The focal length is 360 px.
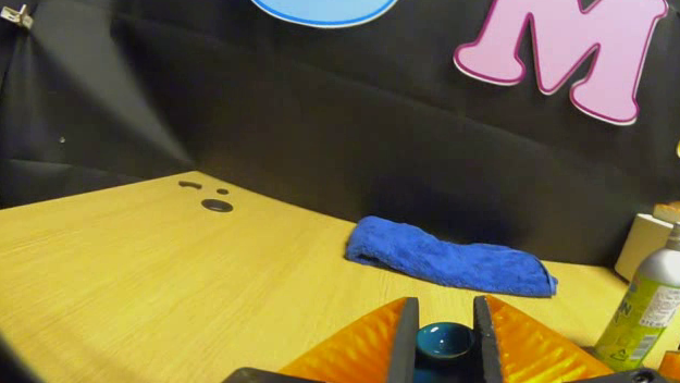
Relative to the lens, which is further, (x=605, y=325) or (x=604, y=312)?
(x=604, y=312)

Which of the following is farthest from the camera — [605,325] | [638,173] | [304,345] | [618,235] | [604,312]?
[618,235]

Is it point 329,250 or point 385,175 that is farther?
point 385,175

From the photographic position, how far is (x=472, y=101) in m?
0.561

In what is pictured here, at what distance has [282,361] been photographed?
0.895 feet

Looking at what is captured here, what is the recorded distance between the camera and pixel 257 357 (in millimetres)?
270

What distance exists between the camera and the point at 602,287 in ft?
1.734

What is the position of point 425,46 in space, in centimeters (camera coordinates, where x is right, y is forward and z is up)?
(13.6, 54.3, 28.1)

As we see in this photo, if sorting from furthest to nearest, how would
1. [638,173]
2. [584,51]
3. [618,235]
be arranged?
[618,235] → [638,173] → [584,51]

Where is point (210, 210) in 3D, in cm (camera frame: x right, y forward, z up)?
(-23.5, 60.0, -4.5)

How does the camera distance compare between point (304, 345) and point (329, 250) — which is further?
point (329, 250)

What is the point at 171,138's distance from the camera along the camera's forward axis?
741 millimetres

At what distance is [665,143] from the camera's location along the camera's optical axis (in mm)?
489

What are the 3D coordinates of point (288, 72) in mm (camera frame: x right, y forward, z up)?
(-105, 613, 238)

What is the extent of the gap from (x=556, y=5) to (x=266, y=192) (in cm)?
71.6

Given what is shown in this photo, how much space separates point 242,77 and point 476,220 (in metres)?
0.551

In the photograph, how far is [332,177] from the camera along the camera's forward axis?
2.249ft

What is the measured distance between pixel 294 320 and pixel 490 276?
0.333m

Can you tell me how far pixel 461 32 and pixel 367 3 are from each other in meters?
0.178

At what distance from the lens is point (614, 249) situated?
0.607 meters

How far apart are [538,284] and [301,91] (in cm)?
55.7

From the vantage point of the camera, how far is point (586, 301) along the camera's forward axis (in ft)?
1.527

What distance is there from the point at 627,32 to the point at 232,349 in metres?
0.824
